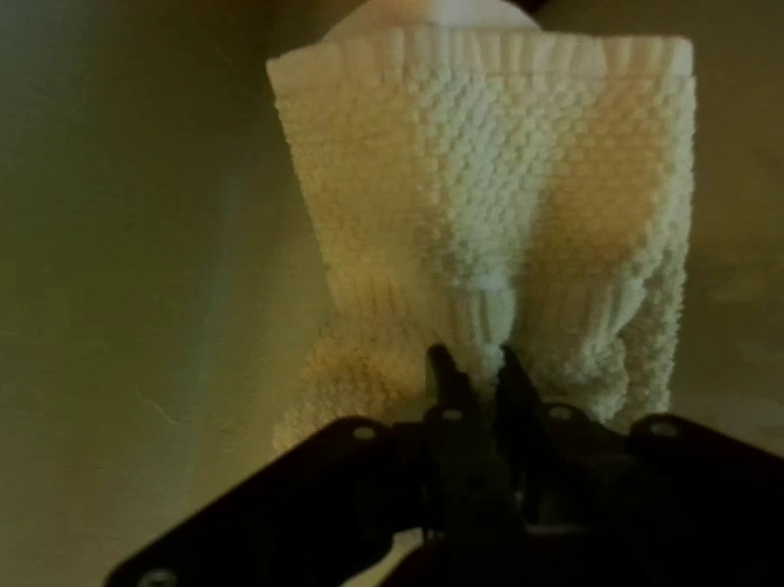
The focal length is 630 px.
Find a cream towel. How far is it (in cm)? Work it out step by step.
Location: (492, 142)
Endpoints: (317, 237), (687, 230)
Size in the image = √((687 - 317)² + (237 - 230)²) = 370 px
Physical size ≈ 9.4 cm
Distance from the camera = focal length · physical size / size in the image = 630 · 9.4 / 370 = 16.0 cm
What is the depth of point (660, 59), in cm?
14.3
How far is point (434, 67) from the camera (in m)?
0.14
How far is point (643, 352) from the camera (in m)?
0.17
